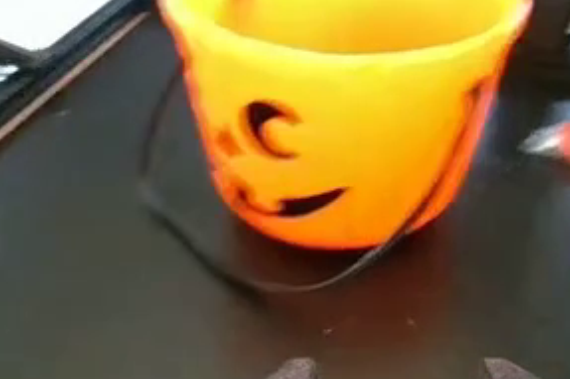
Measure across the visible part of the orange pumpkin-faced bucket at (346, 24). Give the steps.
True size ≈ 15.3 cm
Opposite edges: (191, 103), (501, 67)
Size in pixels = sqrt((501 - 191)^2 + (103 - 67)^2) = 312 px
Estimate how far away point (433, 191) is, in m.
0.344
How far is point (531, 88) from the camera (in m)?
0.507
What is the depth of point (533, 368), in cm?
32.3
